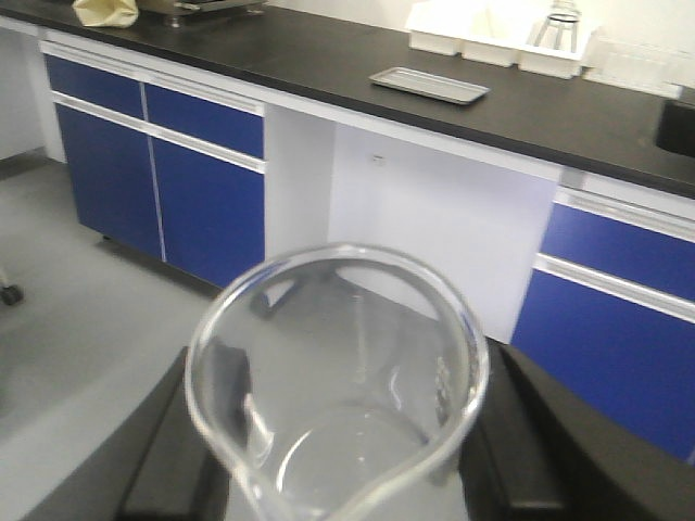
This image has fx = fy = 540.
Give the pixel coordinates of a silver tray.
429,86
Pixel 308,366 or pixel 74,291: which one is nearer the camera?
Pixel 308,366.
